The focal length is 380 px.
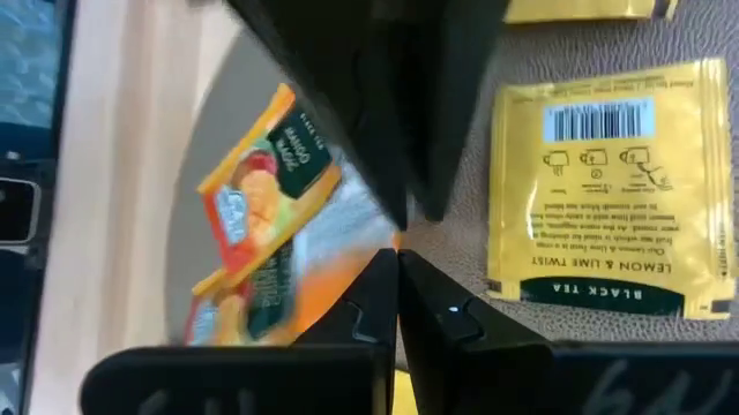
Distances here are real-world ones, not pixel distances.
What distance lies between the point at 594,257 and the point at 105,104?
0.972 ft

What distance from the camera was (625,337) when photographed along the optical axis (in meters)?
0.11

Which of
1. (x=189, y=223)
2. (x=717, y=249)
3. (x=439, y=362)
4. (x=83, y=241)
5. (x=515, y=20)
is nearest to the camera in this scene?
(x=439, y=362)

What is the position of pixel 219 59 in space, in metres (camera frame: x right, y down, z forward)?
(-0.081, -0.081, 0.206)

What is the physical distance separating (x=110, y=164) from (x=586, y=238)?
0.885 ft

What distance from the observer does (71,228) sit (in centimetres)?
25.6

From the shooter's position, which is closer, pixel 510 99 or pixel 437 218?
pixel 437 218

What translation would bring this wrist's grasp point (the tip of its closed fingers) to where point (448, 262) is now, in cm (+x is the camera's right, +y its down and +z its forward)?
(1.9, 0.2, 2.9)

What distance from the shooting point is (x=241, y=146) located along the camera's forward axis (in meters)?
0.18

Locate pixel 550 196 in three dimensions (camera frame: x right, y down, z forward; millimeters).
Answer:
(59, -3, 121)

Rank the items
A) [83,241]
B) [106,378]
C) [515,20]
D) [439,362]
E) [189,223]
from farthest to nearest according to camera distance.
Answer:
[83,241]
[189,223]
[515,20]
[439,362]
[106,378]

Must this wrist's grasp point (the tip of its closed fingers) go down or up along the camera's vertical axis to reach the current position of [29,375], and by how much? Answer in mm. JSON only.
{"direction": "down", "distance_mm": 99}

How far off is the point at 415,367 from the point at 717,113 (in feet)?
0.37

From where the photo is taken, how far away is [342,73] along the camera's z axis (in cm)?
6.8

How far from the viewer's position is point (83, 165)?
25.7 centimetres

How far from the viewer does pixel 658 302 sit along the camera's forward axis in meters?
0.11

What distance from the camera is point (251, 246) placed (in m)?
0.17

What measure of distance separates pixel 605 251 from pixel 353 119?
0.09m

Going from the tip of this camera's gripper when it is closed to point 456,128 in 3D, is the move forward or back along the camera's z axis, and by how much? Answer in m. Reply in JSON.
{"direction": "back", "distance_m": 0.021}

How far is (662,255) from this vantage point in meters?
0.11

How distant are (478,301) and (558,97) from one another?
0.280 ft

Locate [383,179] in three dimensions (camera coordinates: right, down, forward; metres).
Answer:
(0.004, -0.006, 0.089)

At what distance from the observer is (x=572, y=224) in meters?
0.12

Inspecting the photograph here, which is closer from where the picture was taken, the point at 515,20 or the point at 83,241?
the point at 515,20

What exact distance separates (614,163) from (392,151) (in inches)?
3.00

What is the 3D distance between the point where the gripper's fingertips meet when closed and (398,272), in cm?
2.0

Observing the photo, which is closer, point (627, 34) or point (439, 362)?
point (439, 362)
